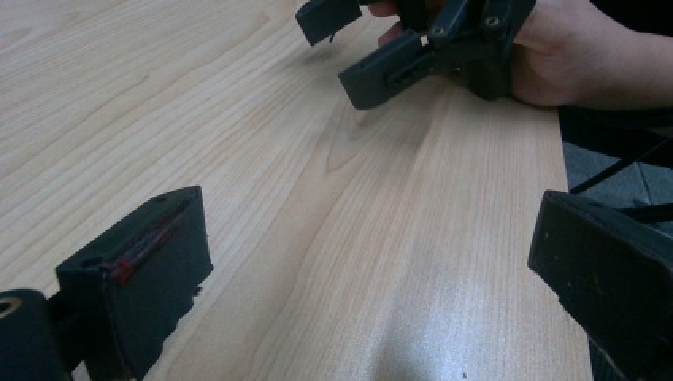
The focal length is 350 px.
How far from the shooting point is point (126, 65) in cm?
21.4

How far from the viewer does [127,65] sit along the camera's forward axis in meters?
0.215

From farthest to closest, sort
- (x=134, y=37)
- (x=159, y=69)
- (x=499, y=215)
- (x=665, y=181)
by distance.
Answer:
(x=665, y=181) > (x=134, y=37) > (x=159, y=69) > (x=499, y=215)

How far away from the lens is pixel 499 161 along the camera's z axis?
21.0 centimetres

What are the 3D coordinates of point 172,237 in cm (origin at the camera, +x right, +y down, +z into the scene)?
(-3.5, 1.0, 7.3)

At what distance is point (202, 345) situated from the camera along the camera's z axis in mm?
113

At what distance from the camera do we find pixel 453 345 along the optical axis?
0.126m

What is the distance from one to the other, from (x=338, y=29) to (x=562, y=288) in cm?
20.5

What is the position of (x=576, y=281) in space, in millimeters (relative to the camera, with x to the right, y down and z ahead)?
(54, 21, 77)

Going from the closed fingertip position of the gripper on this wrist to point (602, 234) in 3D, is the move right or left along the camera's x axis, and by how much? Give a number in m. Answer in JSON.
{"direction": "right", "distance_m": 0.045}

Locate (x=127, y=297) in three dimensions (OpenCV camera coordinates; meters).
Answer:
(-0.037, 0.019, 0.060)

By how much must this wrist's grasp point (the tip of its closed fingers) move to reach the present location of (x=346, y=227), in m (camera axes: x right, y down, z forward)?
(-0.005, 0.009, 0.043)

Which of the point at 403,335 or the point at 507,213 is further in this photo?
the point at 507,213

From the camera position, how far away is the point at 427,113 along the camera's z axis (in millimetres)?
234

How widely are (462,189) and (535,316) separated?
0.071m

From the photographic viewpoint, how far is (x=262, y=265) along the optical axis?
0.447 ft

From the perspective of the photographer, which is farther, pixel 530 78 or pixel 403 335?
pixel 530 78

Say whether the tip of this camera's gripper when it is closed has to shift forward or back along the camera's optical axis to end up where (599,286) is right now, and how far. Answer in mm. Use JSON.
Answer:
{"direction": "back", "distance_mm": 42}

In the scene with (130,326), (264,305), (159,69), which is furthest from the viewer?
(159,69)

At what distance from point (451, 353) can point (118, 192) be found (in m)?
0.150

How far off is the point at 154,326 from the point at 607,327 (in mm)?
91

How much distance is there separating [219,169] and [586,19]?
22.5cm

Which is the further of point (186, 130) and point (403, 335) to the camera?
point (186, 130)

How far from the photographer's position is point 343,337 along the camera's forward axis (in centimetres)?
12.2

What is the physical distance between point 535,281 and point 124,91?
9.31 inches

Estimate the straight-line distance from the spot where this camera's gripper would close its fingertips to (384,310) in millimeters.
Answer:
43

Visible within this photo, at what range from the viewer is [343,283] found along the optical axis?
0.449ft
